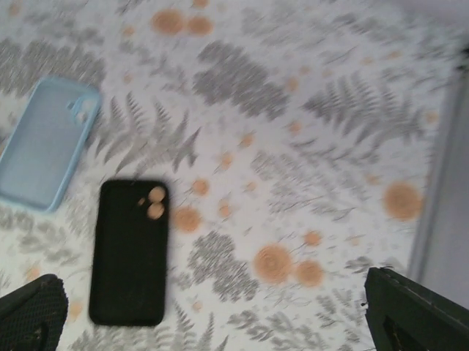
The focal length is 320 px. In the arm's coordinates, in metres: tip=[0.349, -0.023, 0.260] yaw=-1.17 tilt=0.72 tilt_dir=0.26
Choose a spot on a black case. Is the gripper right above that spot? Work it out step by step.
Black case: at (128, 252)
Going straight down, the gripper lands at: (193, 272)
Gap right in the picture ≈ -0.068 m
Gap up in the picture ≈ 0.020 m
Picture right, in the arm's axes = (cos(yaw), sin(yaw)) = (cos(-1.17), sin(-1.17)) = (0.390, -0.921)
Picture up, in the arm's axes = (-sin(yaw), cos(yaw)) = (0.921, 0.390)
Move = gap right × picture right + gap up × picture up = -0.068 × (0.390, -0.921) + 0.020 × (0.921, 0.390) = (-0.008, 0.070) m
Goal = tip + move = (0.349, -0.023) + (-0.008, 0.070) = (0.341, 0.047) m
Length of the move = √((-0.008)² + 0.070²) = 0.070 m
Lined up (within 0.02 m)? 0.070 ≥ 0.02, so no
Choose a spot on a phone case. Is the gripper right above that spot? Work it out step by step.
Phone case: at (44, 145)
Going straight down, the gripper lands at: (193, 272)
Gap right in the picture ≈ -0.171 m
Gap up in the picture ≈ 0.138 m
Picture right, in the arm's axes = (cos(yaw), sin(yaw)) = (cos(-1.17), sin(-1.17)) = (0.390, -0.921)
Picture up, in the arm's axes = (-sin(yaw), cos(yaw)) = (0.921, 0.390)
Move = gap right × picture right + gap up × picture up = -0.171 × (0.390, -0.921) + 0.138 × (0.921, 0.390) = (0.060, 0.211) m
Goal = tip + move = (0.349, -0.023) + (0.060, 0.211) = (0.409, 0.188) m
Length of the move = √(0.060² + 0.211²) = 0.219 m
Lined up (within 0.02 m)? 0.219 ≥ 0.02, so no
